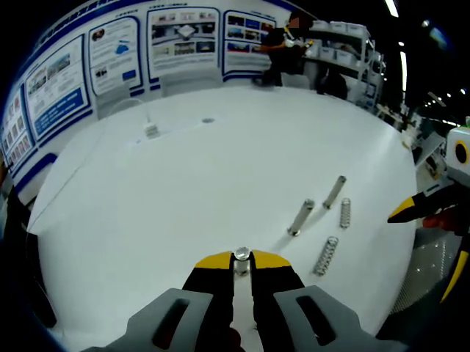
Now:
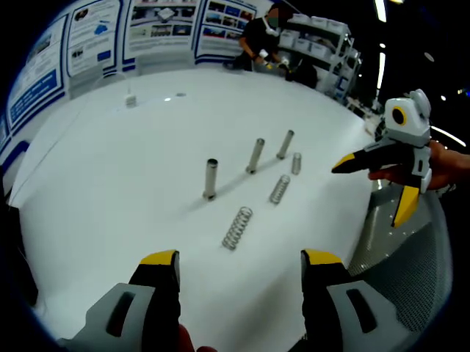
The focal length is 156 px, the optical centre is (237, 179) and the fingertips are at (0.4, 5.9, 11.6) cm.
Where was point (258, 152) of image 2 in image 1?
[305, 214]
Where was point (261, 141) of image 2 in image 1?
[309, 202]
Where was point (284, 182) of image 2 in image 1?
[332, 244]
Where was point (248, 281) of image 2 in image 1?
out of view
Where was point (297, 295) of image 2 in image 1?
out of view
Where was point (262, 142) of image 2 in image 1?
[311, 205]
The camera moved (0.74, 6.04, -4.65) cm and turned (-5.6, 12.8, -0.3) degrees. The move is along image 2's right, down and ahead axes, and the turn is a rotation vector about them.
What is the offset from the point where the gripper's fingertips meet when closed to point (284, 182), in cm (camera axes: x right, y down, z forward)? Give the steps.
In image 1: (332, 244)
Lens distortion: too large to triangulate
Depth ≈ 23.1 cm
Right of the camera ≈ 7.2 cm
Down from the camera ≈ 0.4 cm
From the fingertips = (right, down, depth) - fingertips = (7.2, 0.4, 23.1) - (0.4, 5.9, 11.6) = (6.8, -5.5, 11.5) cm
Between the fingers? no
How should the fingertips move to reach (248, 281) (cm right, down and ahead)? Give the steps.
In image 1: out of view, so can't triangulate
Depth ≈ 13.3 cm
Right of the camera ≈ 1.1 cm
Down from the camera ≈ 10.4 cm
From the fingertips = (right, down, depth) - fingertips = (1.1, 10.4, 13.3) - (0.4, 5.9, 11.6) = (0.7, 4.5, 1.7) cm
Between the fingers? no
